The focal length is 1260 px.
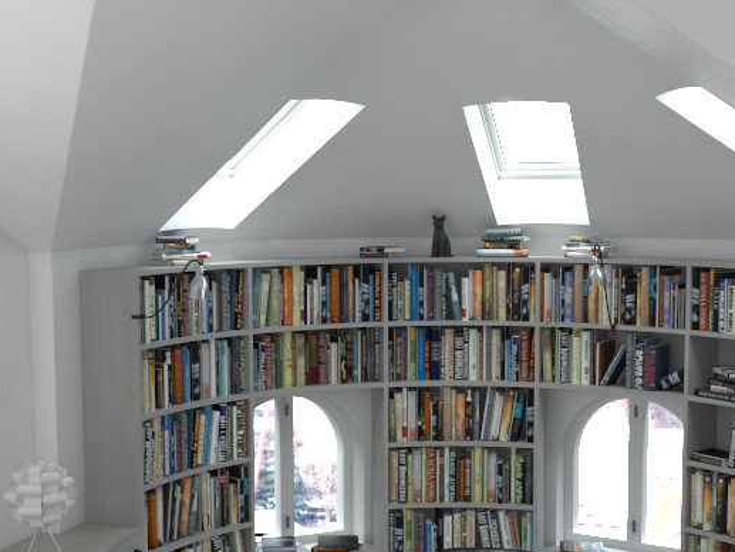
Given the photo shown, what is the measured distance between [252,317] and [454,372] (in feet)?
4.68

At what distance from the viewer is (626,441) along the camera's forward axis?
29926 mm

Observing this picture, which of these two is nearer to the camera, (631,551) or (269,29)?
(269,29)

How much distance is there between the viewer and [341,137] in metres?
6.99

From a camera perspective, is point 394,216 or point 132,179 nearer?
point 132,179

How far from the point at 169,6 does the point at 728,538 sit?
4.55m

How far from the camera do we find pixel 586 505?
2988 centimetres

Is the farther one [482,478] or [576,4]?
[482,478]

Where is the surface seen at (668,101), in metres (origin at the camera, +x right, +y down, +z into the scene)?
(1.50, -0.87, 6.37)

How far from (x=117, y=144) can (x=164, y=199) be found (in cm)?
129

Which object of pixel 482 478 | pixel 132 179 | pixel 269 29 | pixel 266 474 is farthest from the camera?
pixel 266 474

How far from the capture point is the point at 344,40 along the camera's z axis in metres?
5.96

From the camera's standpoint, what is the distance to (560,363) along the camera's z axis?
25.5 feet

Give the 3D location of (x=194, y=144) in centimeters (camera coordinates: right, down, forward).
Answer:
(-84, -64, 610)

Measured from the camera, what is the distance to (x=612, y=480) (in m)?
29.9

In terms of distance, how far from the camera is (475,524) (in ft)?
27.0

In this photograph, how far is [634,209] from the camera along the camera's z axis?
753 cm

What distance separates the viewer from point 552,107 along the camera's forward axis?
68.0ft

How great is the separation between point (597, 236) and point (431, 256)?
1.01 meters

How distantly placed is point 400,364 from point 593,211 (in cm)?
151

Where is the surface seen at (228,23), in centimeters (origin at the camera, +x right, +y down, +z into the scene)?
(-54, -97, 486)

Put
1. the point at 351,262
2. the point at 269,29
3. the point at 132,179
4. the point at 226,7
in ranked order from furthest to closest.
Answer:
the point at 351,262
the point at 132,179
the point at 269,29
the point at 226,7

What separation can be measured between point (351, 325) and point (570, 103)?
1.94 meters
